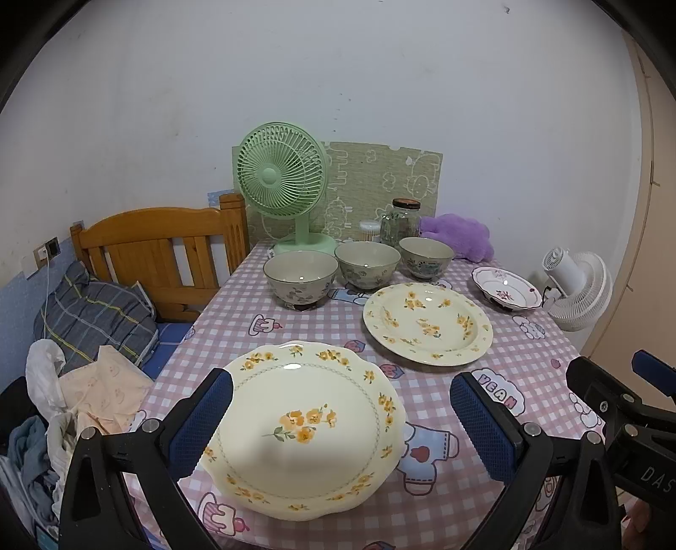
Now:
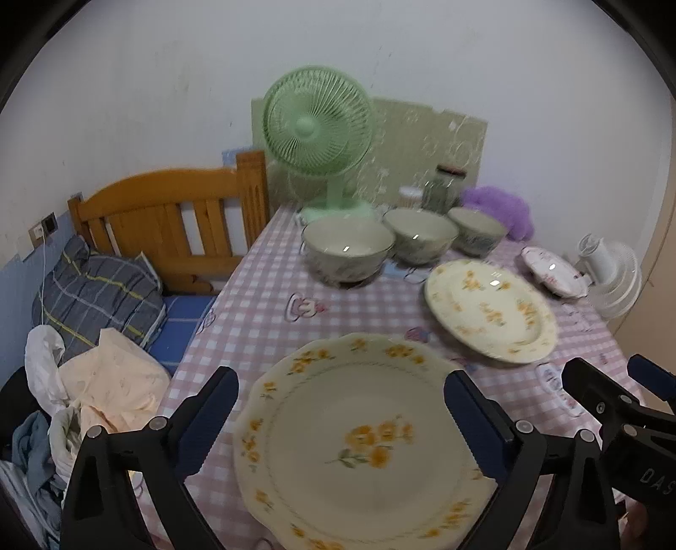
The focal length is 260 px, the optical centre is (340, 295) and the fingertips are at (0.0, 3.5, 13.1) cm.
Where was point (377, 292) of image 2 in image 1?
[327, 312]
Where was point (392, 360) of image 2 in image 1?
[323, 362]
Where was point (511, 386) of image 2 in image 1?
[439, 387]
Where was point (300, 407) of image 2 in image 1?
[248, 394]
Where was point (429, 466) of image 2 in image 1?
[346, 445]
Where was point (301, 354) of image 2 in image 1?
[251, 355]
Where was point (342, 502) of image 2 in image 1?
[271, 466]
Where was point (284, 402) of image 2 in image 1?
[235, 390]
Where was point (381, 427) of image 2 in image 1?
[310, 412]
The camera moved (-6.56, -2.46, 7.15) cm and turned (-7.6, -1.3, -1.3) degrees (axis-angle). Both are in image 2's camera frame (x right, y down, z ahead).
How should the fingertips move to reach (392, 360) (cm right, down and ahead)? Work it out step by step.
Match in image 1: (323, 362)
Lens distortion: small
Without the rotation = (323, 362) rotated by (7.6, 1.3, 1.3) degrees = (328, 326)
Disparity in x = 328 - 392 = -64 px
Pixels from centre = 328 - 340 = -12 px
Depth = (focal length · move right - pixels from centre · move ahead) / disparity = (260 · (-6.56) - (-12) · 7.15) / (-64) = (-1705.6 - (-85.8)) / (-64) = -1619.8 / (-64) = 25.3 cm
Right of the camera ≈ 5.2 cm
Down from the camera ≈ 6.6 cm
Offset = (right, down, depth) - fingertips = (5.2, 6.6, 25.3) - (0.0, 3.5, 13.1) = (5.2, 3.1, 12.2) cm
Would closing now pinch that exact spot? no
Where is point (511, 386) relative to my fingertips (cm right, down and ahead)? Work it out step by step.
Match in image 1: (439, 387)
Lens distortion: too large to triangulate
Estimated depth ≈ 23.9 cm
Right of the camera ≈ 19.7 cm
Down from the camera ≈ 10.4 cm
Offset = (right, down, depth) - fingertips = (19.7, 10.4, 23.9) - (0.0, 3.5, 13.1) = (19.7, 6.9, 10.8) cm
Would closing now pinch that exact spot? no
